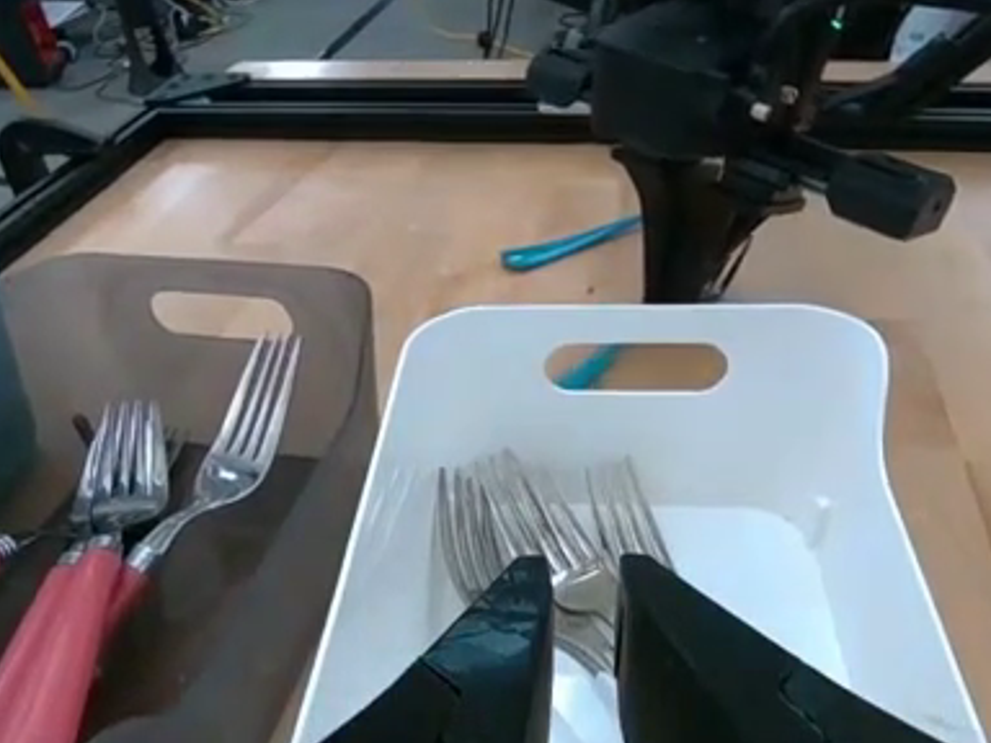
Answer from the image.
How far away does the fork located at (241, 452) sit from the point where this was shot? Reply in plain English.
About 298 mm.
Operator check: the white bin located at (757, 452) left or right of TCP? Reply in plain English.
Confirmed: right.
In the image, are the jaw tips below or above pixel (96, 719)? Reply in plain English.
In the image, the jaw tips are above pixel (96, 719).
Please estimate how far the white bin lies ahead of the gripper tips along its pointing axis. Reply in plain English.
Estimated 173 mm.
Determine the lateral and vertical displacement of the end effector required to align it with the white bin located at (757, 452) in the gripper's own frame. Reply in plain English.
The gripper should go 78 mm right and 40 mm down.
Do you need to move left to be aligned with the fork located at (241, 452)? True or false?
True.
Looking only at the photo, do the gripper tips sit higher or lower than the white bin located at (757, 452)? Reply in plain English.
The gripper tips are lower in the photo.
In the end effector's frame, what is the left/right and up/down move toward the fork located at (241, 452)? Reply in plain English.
To line the gripper up with the fork located at (241, 452) in its own frame, it should move 102 mm left and 44 mm down.
